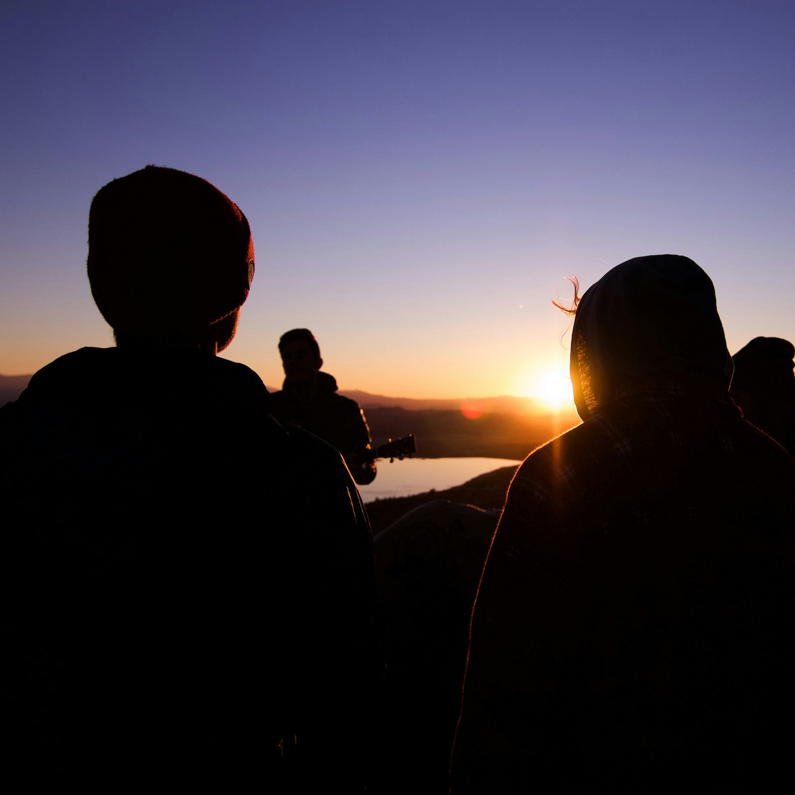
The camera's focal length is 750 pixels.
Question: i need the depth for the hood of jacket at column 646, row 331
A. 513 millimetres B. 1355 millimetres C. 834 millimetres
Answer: B.

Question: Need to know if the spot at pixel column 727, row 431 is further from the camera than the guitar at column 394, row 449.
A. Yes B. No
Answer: B.

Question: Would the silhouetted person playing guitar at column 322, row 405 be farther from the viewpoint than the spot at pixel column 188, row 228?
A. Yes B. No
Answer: A.

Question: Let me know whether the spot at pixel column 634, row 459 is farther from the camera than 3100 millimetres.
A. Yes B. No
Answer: B.

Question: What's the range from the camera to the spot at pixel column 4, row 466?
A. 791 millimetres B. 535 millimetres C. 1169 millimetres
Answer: C.

